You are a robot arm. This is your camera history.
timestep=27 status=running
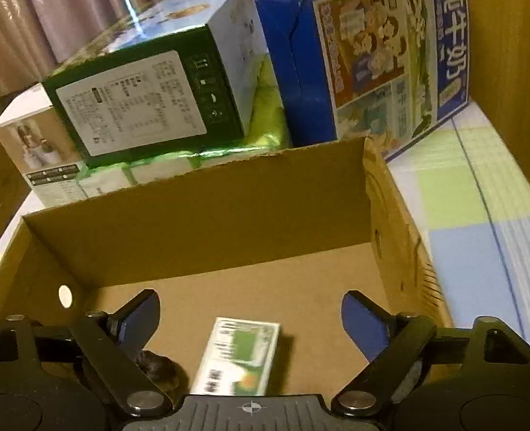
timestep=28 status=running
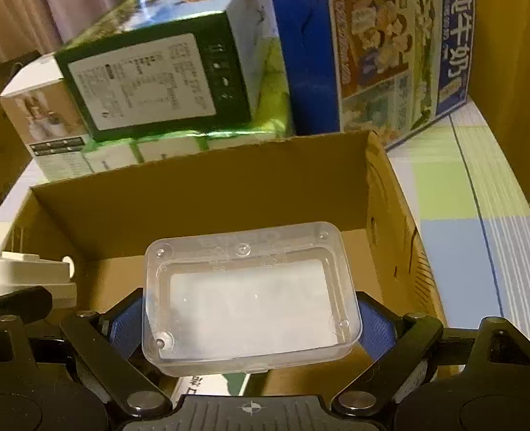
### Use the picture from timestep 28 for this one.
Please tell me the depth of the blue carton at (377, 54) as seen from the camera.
344 millimeters.

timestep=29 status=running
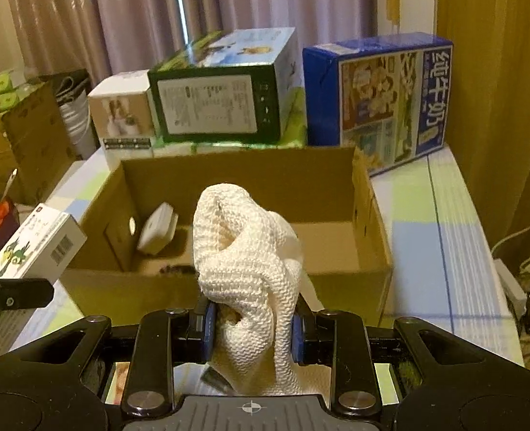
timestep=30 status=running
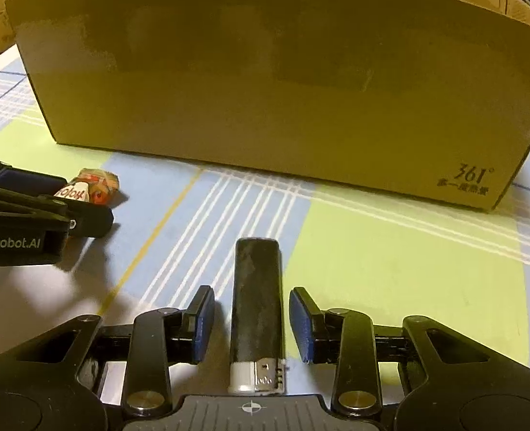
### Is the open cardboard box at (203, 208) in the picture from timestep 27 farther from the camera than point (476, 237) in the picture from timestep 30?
Yes.

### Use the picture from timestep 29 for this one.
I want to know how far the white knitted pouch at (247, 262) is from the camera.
117 millimeters.

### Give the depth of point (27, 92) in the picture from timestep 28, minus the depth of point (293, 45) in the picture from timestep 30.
221 millimeters.

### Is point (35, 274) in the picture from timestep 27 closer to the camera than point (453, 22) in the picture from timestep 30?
No.

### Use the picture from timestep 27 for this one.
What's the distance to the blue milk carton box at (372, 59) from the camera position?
335 millimeters.

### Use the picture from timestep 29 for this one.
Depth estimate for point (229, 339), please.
114 millimeters.

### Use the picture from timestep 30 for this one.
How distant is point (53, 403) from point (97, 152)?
231 millimeters.

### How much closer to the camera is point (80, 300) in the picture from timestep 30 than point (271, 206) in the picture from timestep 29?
359 millimeters.

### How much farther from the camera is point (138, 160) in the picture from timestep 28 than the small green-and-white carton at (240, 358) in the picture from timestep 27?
143 millimeters.

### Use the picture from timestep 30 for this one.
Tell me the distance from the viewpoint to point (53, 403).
50 millimeters.

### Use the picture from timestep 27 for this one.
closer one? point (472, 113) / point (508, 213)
Point (508, 213).

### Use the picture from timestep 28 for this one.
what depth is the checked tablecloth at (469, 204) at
374 millimeters.

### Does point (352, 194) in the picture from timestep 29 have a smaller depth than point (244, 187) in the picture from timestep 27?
No.

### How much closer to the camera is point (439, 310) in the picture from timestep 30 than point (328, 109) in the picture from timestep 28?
204 millimeters.

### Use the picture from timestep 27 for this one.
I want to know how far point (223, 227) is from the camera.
327 millimeters.

